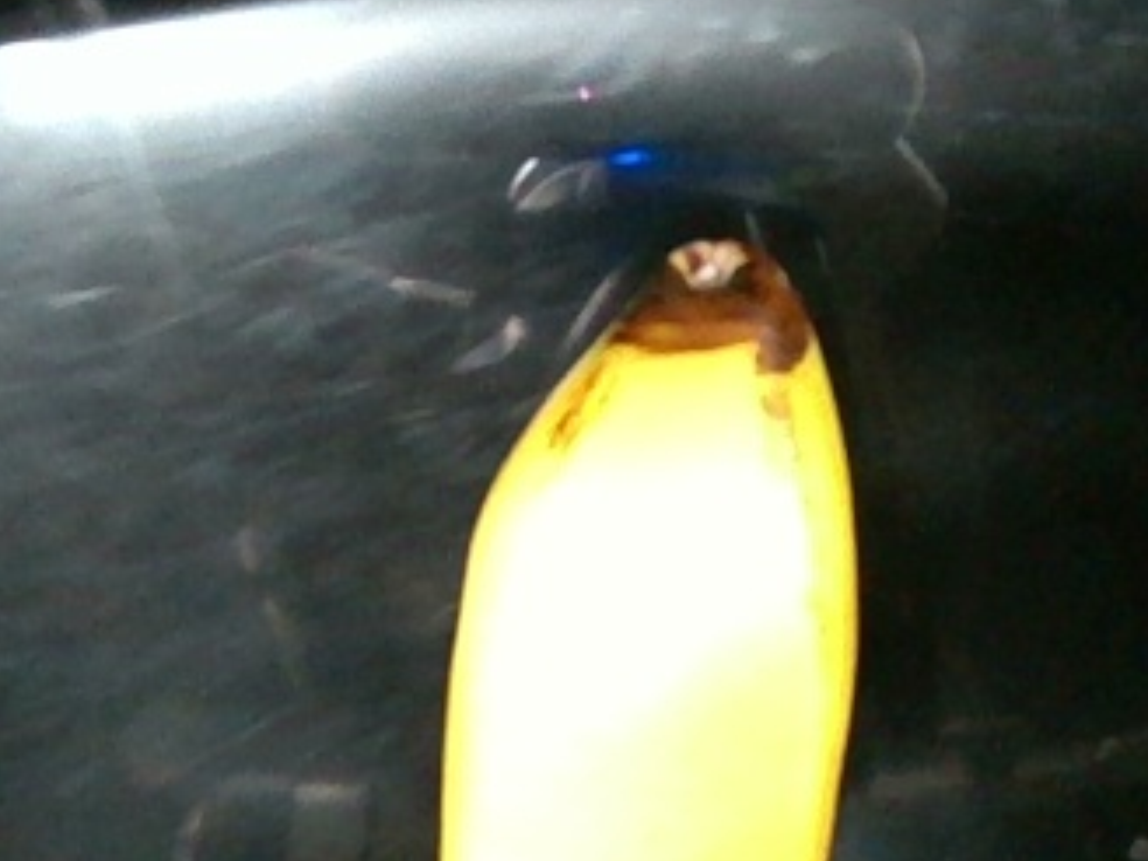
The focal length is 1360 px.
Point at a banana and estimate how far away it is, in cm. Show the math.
Pixel: (656, 624)
Endpoints: (445, 777), (832, 812)
Size in the image = sqrt((832 - 445)**2 + (812 - 777)**2) = 389 px
Real size ~ 3.2 cm
Depth = focal length * real size / size in the image = 1360 * 3.2 / 389 = 11.2 cm
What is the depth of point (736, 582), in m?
0.105
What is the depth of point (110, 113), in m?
0.133
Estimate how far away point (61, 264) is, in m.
0.138
